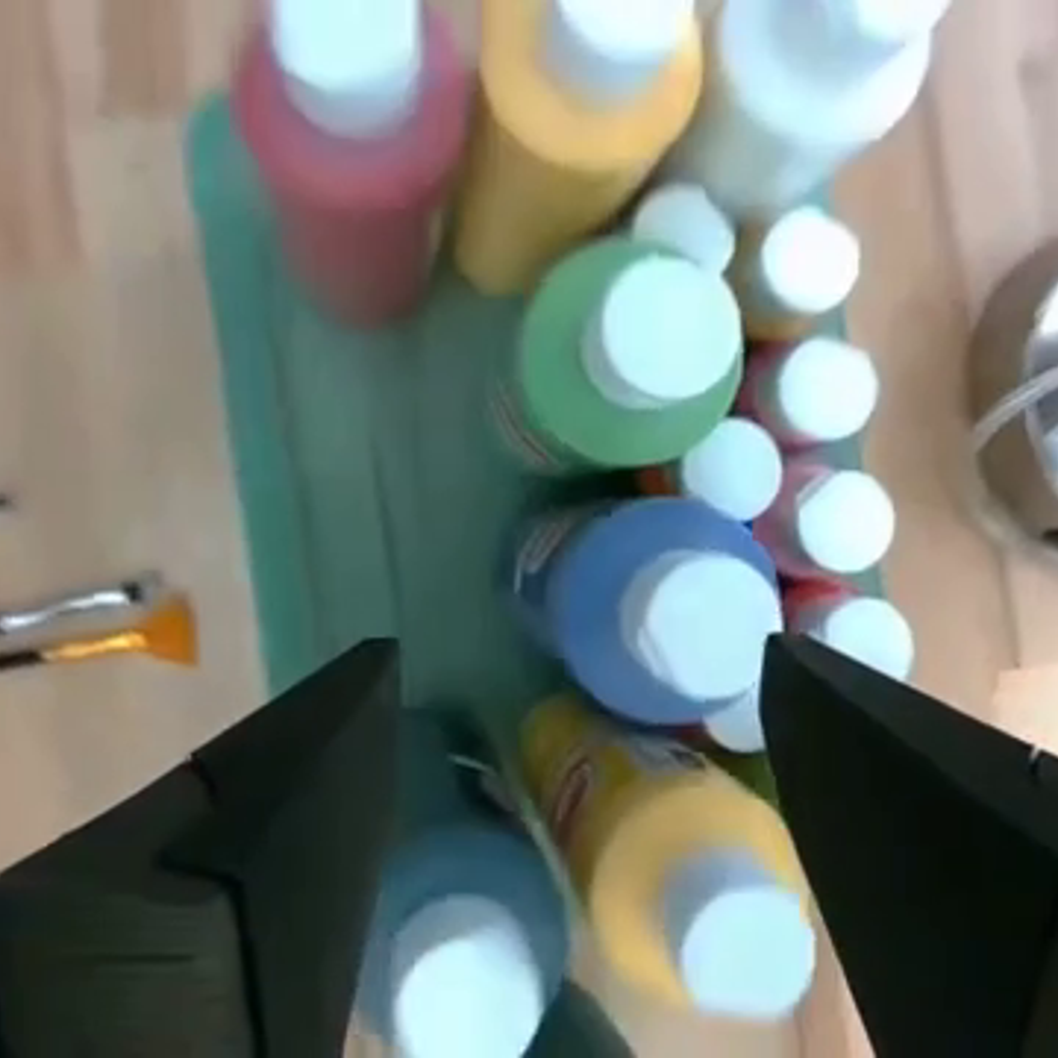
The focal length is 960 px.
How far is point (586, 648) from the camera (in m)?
0.20
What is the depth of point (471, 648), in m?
0.34
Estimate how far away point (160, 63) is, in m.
0.33
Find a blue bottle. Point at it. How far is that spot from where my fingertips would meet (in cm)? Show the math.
Where the fingertips would meet: at (606, 683), depth ≈ 10.9 cm
Blue bottle: at (650, 601), depth ≈ 18.0 cm
Ahead = object depth − fingertip depth = 18.0 − 10.9 = 7.1 cm
Right of the fingertips ≈ 1.5 cm
Down from the fingertips ≈ -0.3 cm
Total distance = √(ahead² + right² + down²) = √(7.1² + 1.5² + (-0.3)²) = 7.3 cm
